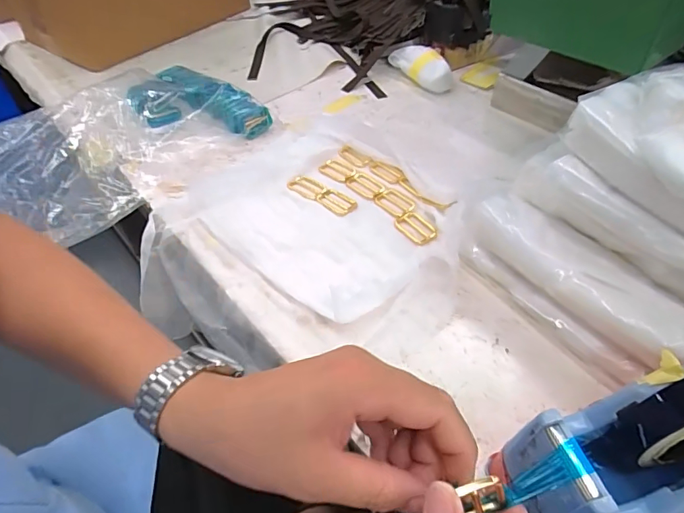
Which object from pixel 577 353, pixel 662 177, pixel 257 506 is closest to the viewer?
pixel 662 177

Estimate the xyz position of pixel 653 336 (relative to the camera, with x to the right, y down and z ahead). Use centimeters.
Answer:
(22.1, 5.7, 32.1)

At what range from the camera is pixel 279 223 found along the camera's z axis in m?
0.494

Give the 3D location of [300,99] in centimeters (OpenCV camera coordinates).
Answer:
(-6.6, -24.6, 71.2)

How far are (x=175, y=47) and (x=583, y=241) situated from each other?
0.775m

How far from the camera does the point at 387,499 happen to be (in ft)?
0.766

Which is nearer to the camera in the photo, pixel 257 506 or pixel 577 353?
pixel 577 353

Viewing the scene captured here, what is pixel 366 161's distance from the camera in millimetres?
574

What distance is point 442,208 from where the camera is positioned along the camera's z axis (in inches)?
19.37

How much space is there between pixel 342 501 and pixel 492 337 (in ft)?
0.726

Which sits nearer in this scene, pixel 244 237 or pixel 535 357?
pixel 535 357

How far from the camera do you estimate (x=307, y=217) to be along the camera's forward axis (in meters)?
0.503

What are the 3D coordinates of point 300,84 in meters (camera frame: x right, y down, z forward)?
(-0.067, -0.281, 0.737)

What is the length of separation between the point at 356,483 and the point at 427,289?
0.222 m

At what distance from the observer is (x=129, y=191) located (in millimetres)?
544

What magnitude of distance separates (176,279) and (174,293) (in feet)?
0.086

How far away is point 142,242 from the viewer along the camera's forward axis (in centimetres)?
48.5

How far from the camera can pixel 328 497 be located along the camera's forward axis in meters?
0.232

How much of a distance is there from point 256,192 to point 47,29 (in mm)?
641

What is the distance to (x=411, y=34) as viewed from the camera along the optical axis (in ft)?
2.413

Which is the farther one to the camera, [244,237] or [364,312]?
[244,237]

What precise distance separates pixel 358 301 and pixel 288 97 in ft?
1.434

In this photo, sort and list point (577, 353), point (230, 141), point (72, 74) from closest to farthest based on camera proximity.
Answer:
1. point (577, 353)
2. point (230, 141)
3. point (72, 74)
